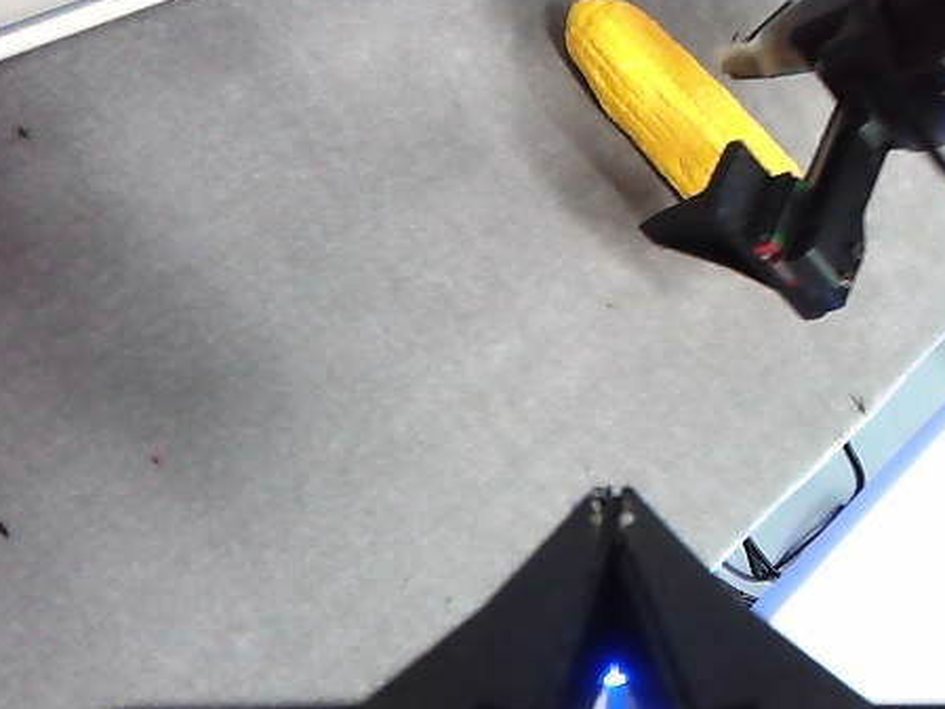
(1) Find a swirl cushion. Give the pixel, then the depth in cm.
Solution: Not in the image
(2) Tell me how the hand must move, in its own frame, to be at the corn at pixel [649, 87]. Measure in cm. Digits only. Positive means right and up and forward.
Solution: [1.4, 2.7, 28.6]
